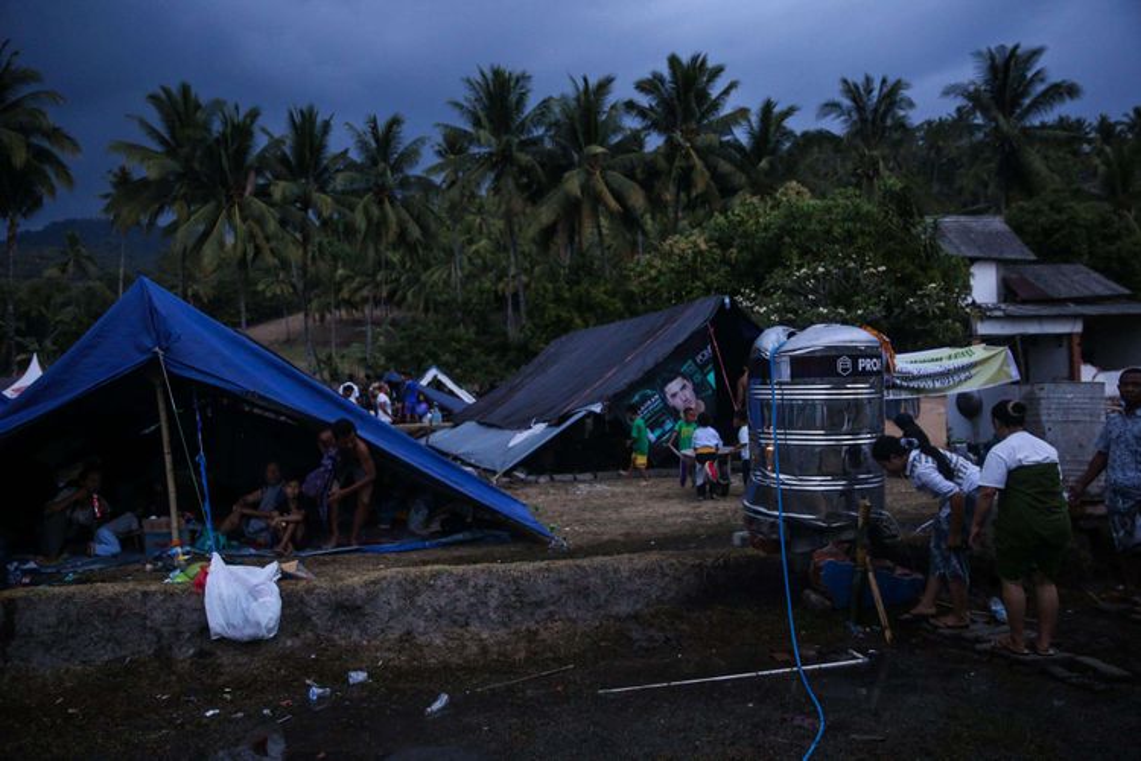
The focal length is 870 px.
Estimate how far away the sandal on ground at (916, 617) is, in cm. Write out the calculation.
Endpoints: (897, 616), (933, 619)
Physical size ≈ 25.1 cm
Size in pixels = √((933 − 897)² + (619 − 616)²) = 36 px
Distance from the camera = focal length × physical size / size in pixels = 870 × 25.1 / 36 = 606.6 cm
